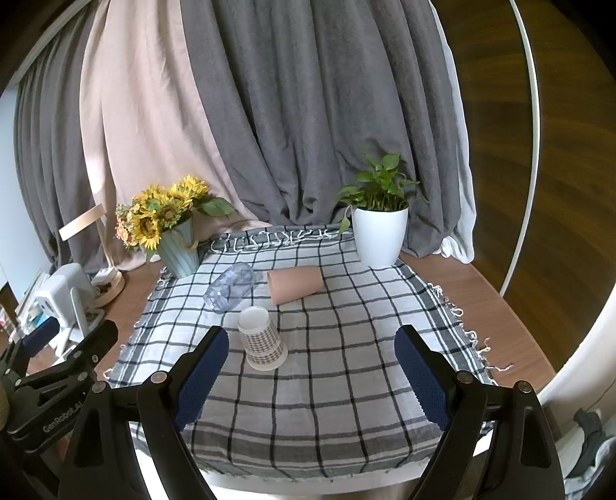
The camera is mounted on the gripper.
| straight-line distance the surface at 457,387 to the surface at 481,330 (cm) | 43.4 |
| straight-line distance the surface at 332,400 to the surface at 334,451 (cm) | 8.4 |
| straight-line distance the surface at 454,262 to the surface at 369,333 (cm) | 37.1 |
| farther of the surface at 334,451 and the surface at 369,333 | surface at 369,333 |
| closer to camera (the surface at 454,262 vs the surface at 442,349) | surface at 442,349 |
| sensor-to-surface at 332,400 distance (cm) | 31.1 |
| the surface at 481,330-the surface at 457,387 closer to camera | surface at 457,387 |
